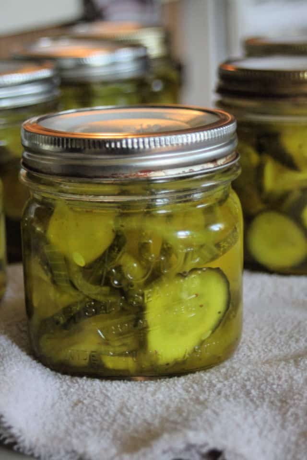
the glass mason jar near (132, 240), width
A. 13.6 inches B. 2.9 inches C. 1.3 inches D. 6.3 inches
B
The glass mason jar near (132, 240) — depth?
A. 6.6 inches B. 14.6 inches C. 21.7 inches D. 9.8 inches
B
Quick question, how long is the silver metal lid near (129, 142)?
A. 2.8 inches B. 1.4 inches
A
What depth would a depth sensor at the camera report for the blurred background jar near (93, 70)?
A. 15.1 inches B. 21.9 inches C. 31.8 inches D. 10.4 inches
B
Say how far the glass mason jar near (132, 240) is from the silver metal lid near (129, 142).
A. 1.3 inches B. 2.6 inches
A
